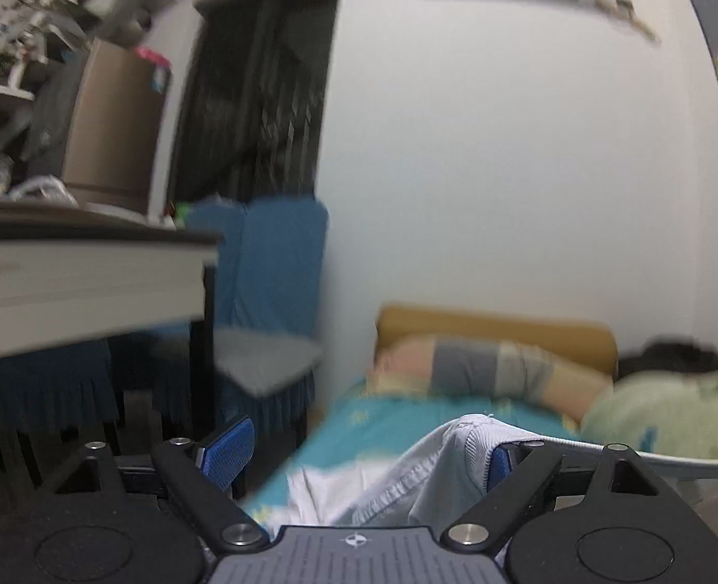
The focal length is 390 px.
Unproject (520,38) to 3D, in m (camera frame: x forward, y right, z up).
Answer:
(1.223, 0.646, 1.050)

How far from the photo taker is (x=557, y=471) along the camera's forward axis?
3.16 inches

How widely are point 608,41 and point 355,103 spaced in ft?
3.748

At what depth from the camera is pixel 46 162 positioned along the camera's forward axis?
51.22 inches

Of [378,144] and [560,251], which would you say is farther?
[378,144]

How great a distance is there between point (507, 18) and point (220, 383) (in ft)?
5.644

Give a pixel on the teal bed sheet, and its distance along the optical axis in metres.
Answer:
(379,418), 0.766 metres

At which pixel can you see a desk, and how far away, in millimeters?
[67, 273], 489 millimeters

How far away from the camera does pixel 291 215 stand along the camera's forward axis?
1341 millimetres

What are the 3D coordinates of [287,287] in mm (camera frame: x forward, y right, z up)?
(1318, -245, 16)

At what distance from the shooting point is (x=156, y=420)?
1.399m

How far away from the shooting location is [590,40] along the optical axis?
1.132 m

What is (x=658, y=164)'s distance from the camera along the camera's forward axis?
1090 millimetres

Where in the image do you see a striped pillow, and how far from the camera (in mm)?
(487, 369), 920 mm

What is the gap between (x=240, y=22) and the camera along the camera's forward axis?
168.7 centimetres

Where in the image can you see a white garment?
[435,465]

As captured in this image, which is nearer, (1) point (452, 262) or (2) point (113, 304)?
(2) point (113, 304)

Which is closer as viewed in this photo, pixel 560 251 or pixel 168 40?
pixel 560 251

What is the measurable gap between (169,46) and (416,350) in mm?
2198

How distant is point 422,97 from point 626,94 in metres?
0.848

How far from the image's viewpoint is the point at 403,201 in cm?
140.6
